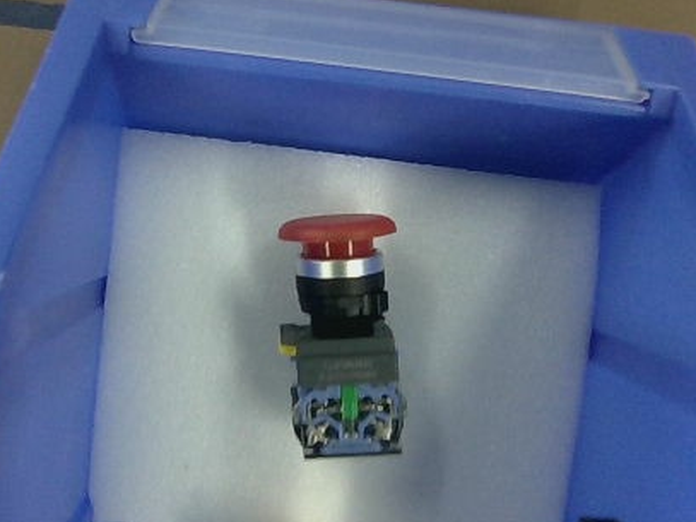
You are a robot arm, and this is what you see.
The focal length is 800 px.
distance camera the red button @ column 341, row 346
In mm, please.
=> 255 mm
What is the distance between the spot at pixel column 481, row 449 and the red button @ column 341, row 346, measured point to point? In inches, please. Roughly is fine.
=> 3 in
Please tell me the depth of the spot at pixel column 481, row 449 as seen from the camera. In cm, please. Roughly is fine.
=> 29 cm
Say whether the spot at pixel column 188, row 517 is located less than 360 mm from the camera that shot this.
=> yes
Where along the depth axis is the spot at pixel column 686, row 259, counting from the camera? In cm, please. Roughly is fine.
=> 24 cm
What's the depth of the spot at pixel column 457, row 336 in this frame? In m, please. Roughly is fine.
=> 0.29 m
